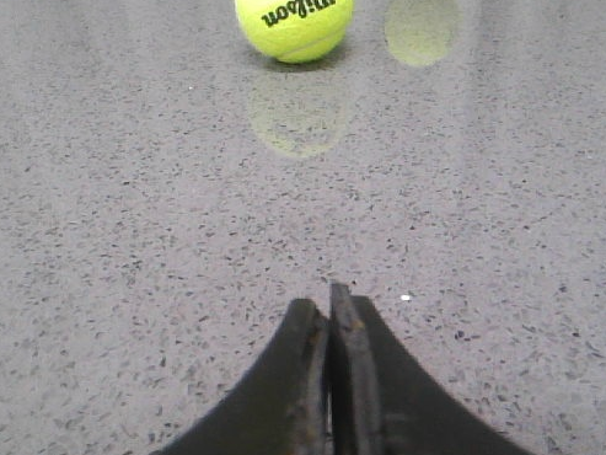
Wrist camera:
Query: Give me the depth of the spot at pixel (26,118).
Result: The depth is 31.9 cm.
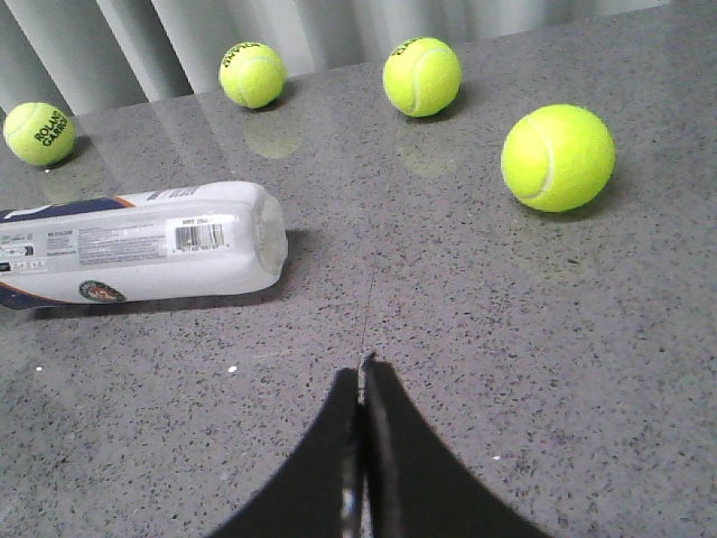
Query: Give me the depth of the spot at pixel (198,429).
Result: The depth is 30.3 cm.
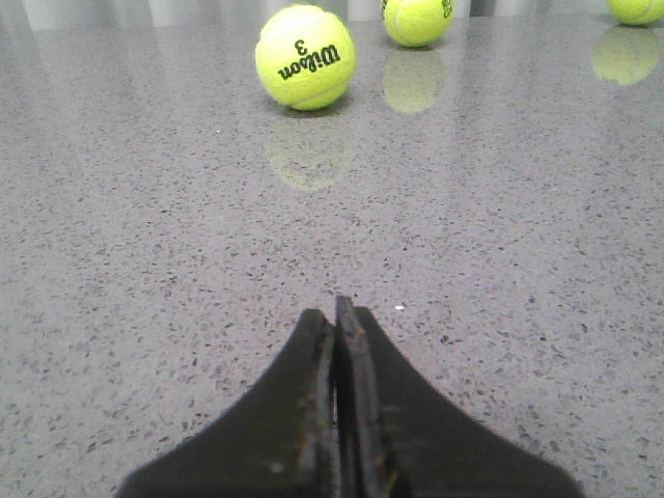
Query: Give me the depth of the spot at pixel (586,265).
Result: The depth is 21.2 cm.
